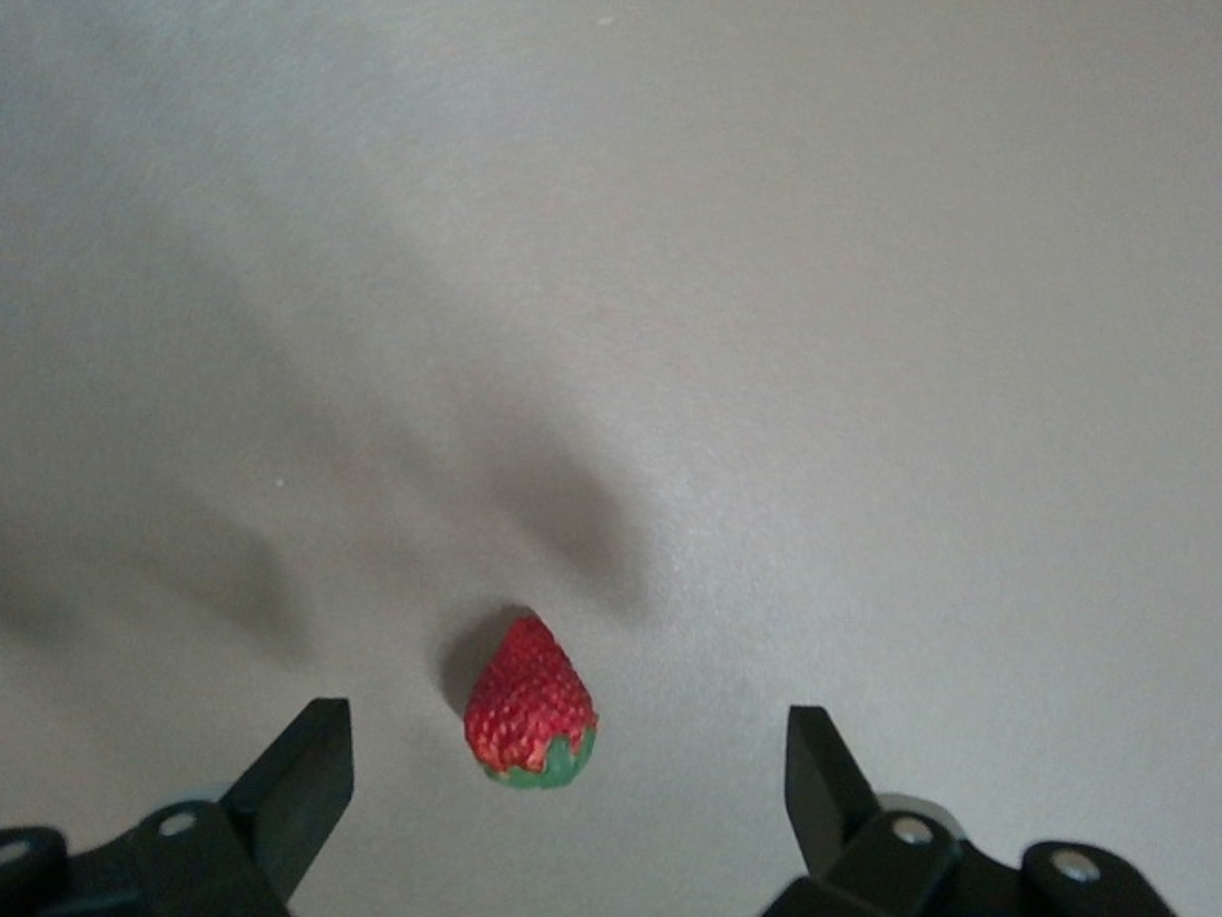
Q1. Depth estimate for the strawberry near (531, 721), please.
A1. roughly 6.4 in

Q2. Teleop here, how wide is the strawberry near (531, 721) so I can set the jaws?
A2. roughly 1.2 in

